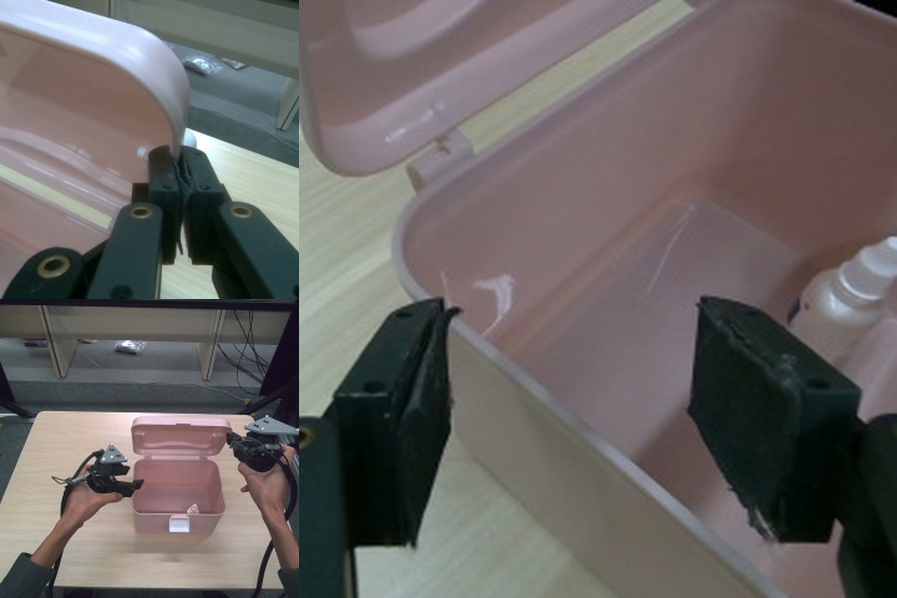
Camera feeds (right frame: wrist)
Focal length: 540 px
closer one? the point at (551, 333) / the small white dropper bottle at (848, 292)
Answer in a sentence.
The small white dropper bottle at (848, 292) is closest.
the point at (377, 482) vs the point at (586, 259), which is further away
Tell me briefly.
The point at (586, 259).
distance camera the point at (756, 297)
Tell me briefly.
Roughly 0.303 m.
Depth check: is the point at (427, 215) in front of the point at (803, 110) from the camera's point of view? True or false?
true
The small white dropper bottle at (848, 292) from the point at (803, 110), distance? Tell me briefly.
Roughly 0.092 m in a straight line.
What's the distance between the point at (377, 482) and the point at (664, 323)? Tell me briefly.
roughly 0.225 m
